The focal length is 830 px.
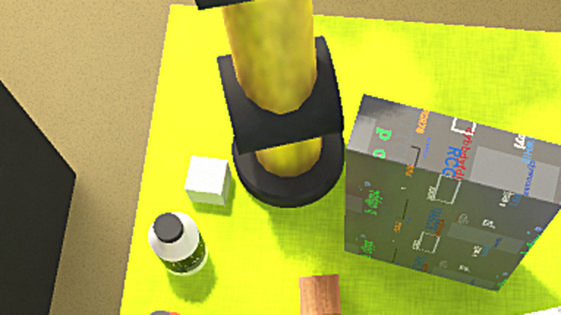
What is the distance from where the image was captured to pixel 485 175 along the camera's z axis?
67.5 centimetres

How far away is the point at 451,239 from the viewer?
0.82 meters

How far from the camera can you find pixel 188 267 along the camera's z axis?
3.105 feet

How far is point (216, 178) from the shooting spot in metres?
0.97

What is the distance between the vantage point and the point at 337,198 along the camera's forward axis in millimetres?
999

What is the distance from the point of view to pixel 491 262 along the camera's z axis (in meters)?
0.85

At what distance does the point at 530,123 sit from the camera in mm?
1020

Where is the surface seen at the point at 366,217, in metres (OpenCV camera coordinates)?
(0.087, 0.061, 0.837)

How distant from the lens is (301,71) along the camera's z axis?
768 mm

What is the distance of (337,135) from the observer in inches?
39.07
